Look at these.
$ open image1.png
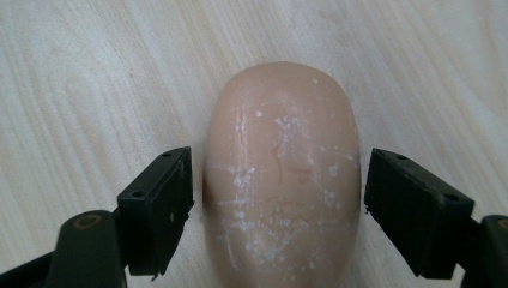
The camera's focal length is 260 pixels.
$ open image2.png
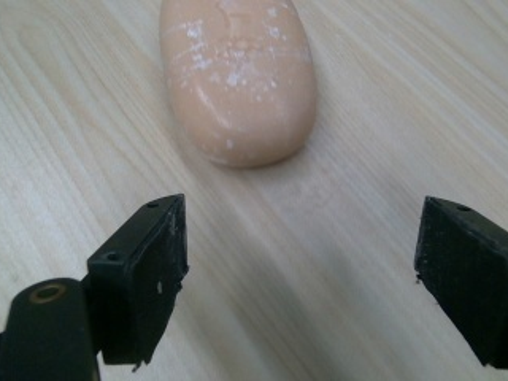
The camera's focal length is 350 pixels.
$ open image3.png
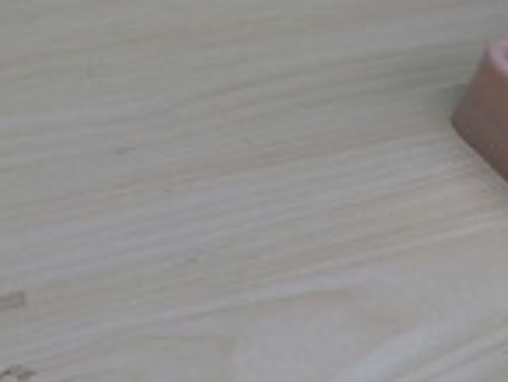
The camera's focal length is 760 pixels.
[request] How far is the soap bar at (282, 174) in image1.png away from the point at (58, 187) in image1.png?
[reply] Best guess: 0.095m.
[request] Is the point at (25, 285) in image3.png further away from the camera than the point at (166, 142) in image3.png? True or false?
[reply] false
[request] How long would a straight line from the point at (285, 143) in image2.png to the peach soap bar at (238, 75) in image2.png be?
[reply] They're about 0.029m apart.
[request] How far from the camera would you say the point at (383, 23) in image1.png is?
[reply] Roughly 0.117m from the viewpoint.
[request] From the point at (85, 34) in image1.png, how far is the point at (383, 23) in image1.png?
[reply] Roughly 0.131m in a straight line.
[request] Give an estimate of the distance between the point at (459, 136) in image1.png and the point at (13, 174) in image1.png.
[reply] Close to 0.196m.
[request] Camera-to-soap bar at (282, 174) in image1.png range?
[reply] Depth: 0.087m.
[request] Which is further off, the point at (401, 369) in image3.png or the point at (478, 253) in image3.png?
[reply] The point at (478, 253) in image3.png, it's more distant.
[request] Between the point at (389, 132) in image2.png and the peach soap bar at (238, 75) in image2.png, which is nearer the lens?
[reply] I'd say the peach soap bar at (238, 75) in image2.png.
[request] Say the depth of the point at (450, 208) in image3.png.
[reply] That's 0.287m.
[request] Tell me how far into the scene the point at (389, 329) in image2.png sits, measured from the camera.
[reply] Estimated at 0.128m.
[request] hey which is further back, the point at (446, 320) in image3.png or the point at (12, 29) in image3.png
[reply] That's the point at (12, 29) in image3.png.
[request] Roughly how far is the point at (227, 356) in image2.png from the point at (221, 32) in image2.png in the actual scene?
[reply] Looks like 0.118m.
